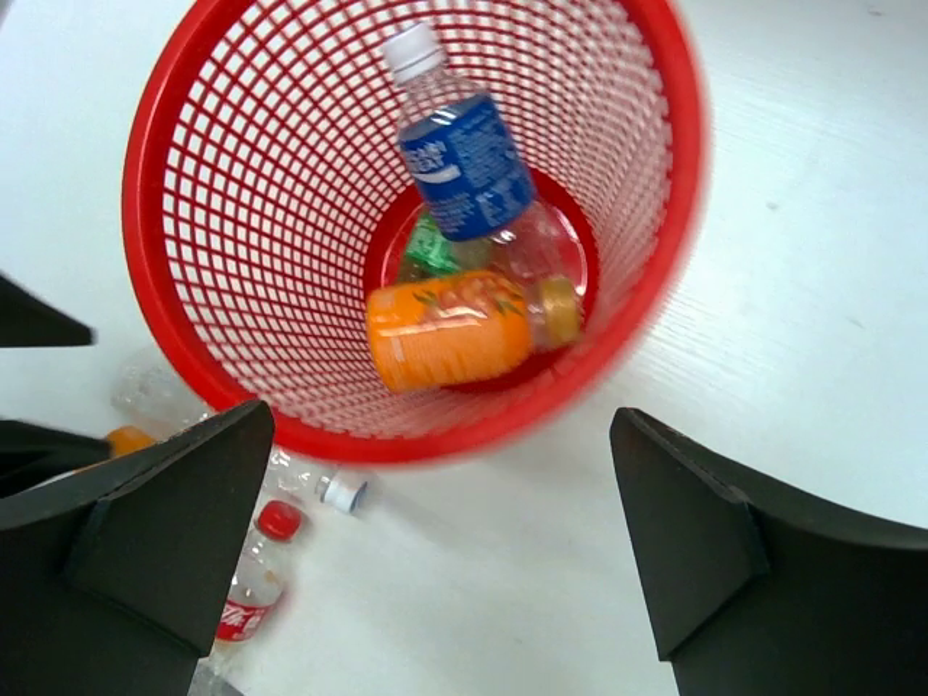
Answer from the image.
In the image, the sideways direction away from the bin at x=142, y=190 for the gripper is right.
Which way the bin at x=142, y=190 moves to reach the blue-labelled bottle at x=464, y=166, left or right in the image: right.
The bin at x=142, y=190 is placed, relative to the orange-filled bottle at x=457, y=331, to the left in this shot.
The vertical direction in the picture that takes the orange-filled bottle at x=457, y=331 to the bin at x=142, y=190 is up.
